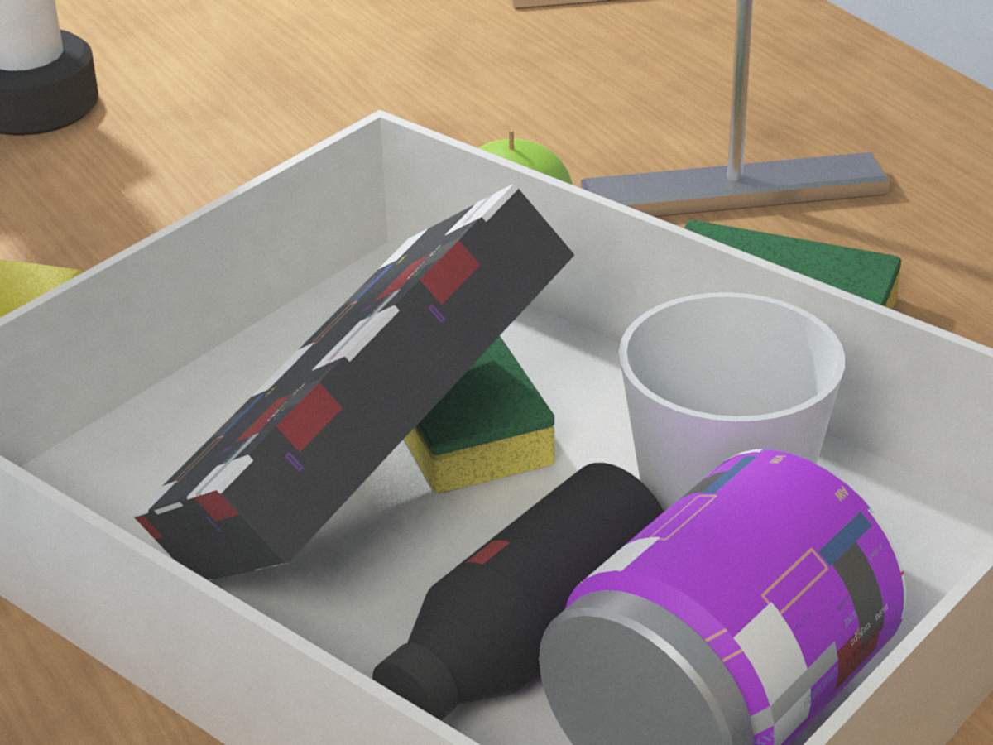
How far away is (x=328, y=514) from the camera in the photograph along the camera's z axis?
718 millimetres

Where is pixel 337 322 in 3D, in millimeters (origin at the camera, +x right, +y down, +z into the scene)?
(-66, -21, 813)

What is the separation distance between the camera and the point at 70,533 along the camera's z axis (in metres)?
0.72

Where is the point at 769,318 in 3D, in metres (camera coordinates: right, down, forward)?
(0.111, -0.022, 0.794)

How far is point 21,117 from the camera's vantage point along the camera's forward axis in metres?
1.10

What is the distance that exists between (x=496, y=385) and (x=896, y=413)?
17.2cm

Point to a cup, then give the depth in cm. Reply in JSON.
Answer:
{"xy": [725, 377], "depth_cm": 81.2}

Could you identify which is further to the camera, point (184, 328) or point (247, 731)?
point (184, 328)

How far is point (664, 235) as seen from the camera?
871 mm

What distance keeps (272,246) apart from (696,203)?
230 mm

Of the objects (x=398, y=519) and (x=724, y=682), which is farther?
(x=398, y=519)

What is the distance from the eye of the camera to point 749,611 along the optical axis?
64.8 cm

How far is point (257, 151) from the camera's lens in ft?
3.58

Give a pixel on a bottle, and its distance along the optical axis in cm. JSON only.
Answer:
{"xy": [515, 592], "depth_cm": 71.1}

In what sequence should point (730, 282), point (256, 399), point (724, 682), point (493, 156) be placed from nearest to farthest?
point (724, 682), point (256, 399), point (730, 282), point (493, 156)

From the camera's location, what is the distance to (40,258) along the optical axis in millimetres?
1002

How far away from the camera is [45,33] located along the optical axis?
1.10 meters

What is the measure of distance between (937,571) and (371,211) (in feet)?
1.15

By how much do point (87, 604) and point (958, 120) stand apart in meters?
0.60
